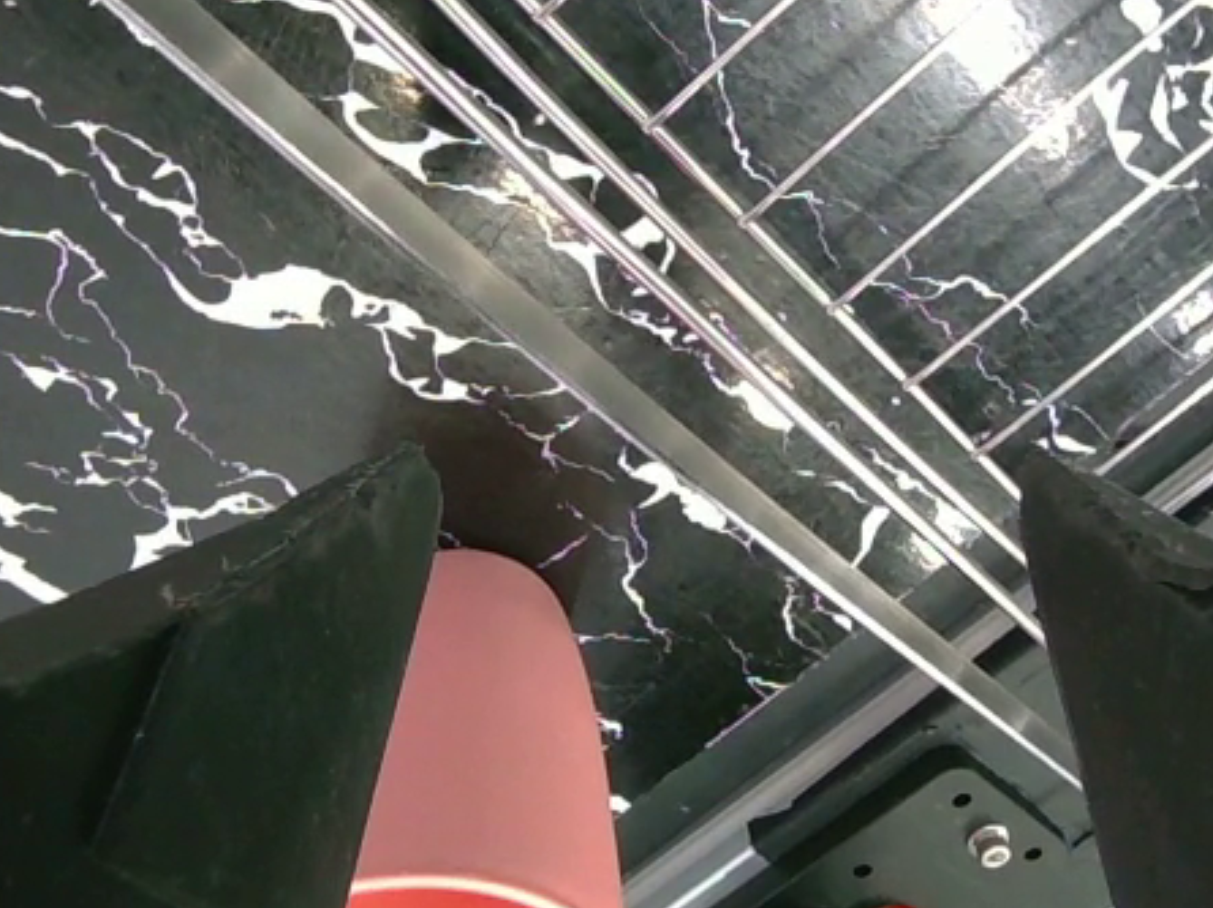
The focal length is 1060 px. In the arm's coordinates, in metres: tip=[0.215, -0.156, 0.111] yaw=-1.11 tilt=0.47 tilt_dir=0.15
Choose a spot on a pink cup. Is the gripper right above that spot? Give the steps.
Pink cup: at (485, 874)
Spot straight below the gripper: (671, 236)
Error right in the picture ≈ -0.040 m
Error up in the picture ≈ -0.075 m
Picture right, in the arm's axes = (cos(yaw), sin(yaw)) = (cos(-1.11), sin(-1.11)) = (0.445, -0.896)
Picture up, in the arm's axes = (-sin(yaw), cos(yaw)) = (0.896, 0.445)
Move = error right · picture right + error up · picture up = -0.040 · (0.445, -0.896) + (-0.075) · (0.896, 0.445) = (-0.085, 0.002) m
New position = tip + move = (0.215, -0.156) + (-0.085, 0.002) = (0.130, -0.154) m
Distance to move = √((-0.085)² + 0.002²) = 0.085 m
Lined up (within 0.02 m)? 0.085 ≥ 0.02, so no
